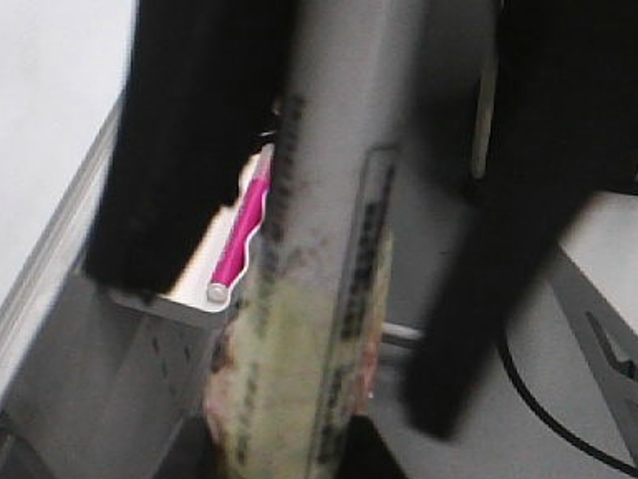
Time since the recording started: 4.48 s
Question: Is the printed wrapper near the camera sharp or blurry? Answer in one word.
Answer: Blurry

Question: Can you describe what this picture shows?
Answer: A close-up, blurry view past two dark gripper fingers shows a clear printed wrapper with something pale yellow in it, with a bright pink pen-like object lying behind on a grey surface.

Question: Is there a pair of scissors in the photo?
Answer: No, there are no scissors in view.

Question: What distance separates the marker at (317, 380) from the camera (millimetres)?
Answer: 86 mm

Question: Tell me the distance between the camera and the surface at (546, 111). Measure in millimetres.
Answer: 77 mm

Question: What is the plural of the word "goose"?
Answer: Geese

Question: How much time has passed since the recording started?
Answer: 4.48 seconds

